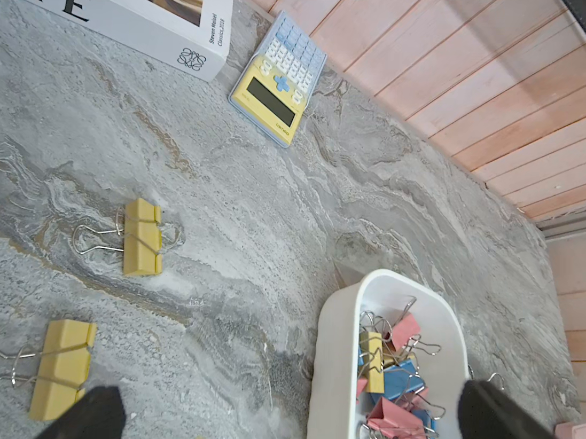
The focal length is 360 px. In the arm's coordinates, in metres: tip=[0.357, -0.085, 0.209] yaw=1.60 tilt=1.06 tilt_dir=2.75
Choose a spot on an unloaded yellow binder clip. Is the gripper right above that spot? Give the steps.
Unloaded yellow binder clip: at (70, 339)
Going straight down, the gripper lands at: (117, 385)
Error right in the picture ≈ -0.034 m
Error up in the picture ≈ 0.024 m
Picture right, in the arm's axes = (cos(yaw), sin(yaw)) = (cos(1.60), sin(1.60)) = (-0.029, 1.000)
Picture up, in the arm's axes = (-sin(yaw), cos(yaw)) = (-1.000, -0.029)
Move = error right × picture right + error up × picture up = -0.034 × (-0.029, 1.000) + 0.024 × (-1.000, -0.029) = (-0.023, -0.035) m
Target = tip + move = (0.357, -0.085) + (-0.023, -0.035) = (0.334, -0.120) m
Length of the move = √((-0.023)² + (-0.035)²) = 0.042 m
Lined up (within 0.02 m)? 0.042 ≥ 0.02, so no
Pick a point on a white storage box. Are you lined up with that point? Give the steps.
White storage box: at (383, 292)
Going straight down, the gripper lands at: (117, 385)
Error right in the picture ≈ 0.231 m
Error up in the picture ≈ 0.076 m
Picture right, in the arm's axes = (cos(yaw), sin(yaw)) = (cos(1.60), sin(1.60)) = (-0.029, 1.000)
Picture up, in the arm's axes = (-sin(yaw), cos(yaw)) = (-1.000, -0.029)
Move = error right × picture right + error up × picture up = 0.231 × (-0.029, 1.000) + 0.076 × (-1.000, -0.029) = (-0.083, 0.229) m
Target = tip + move = (0.357, -0.085) + (-0.083, 0.229) = (0.274, 0.144) m
Length of the move = √((-0.083)² + 0.229²) = 0.244 m
Lined up (within 0.02 m)? 0.244 ≥ 0.02, so no
